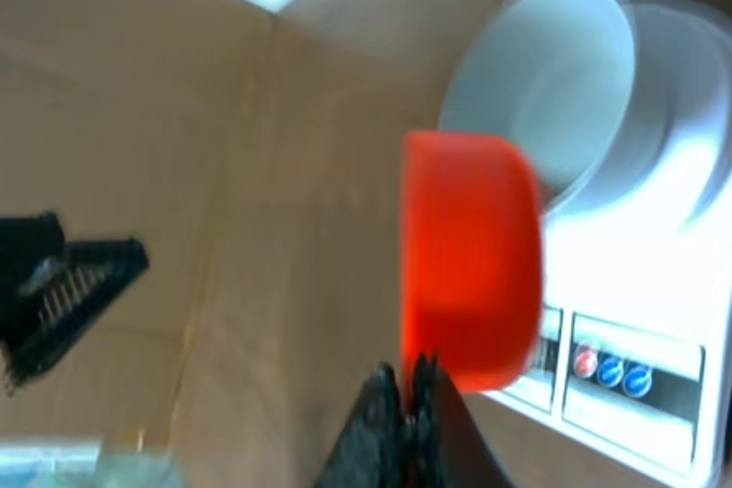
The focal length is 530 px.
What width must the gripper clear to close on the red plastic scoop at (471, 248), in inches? 1.1 inches wide.
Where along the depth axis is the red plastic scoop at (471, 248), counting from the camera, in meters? I'd estimate 0.106 meters.
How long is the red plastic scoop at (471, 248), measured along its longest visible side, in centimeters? close to 5.5 centimeters
